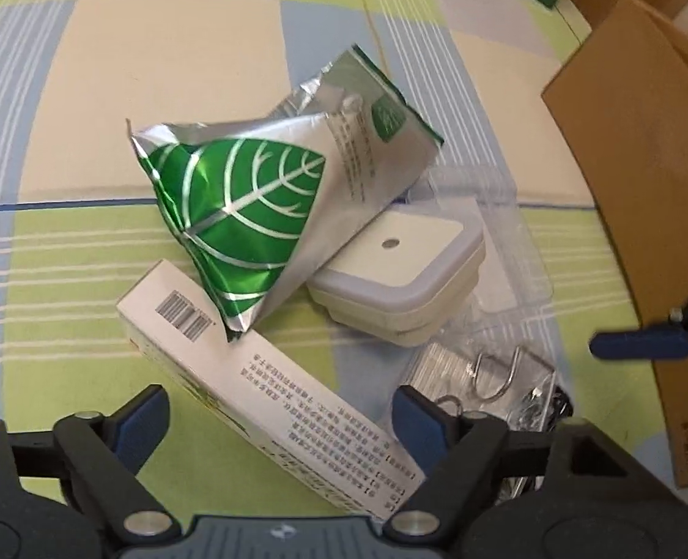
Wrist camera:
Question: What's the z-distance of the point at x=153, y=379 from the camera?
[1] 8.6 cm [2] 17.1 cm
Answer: 2

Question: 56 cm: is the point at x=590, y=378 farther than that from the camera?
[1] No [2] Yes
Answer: 1

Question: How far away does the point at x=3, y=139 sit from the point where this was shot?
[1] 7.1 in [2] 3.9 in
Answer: 1

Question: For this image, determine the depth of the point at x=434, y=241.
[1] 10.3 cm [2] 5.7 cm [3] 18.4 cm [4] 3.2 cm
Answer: 3

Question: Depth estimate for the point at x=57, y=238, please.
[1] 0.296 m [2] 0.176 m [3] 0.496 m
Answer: 2

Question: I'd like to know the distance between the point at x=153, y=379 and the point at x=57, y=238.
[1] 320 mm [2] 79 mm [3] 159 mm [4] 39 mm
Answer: 2

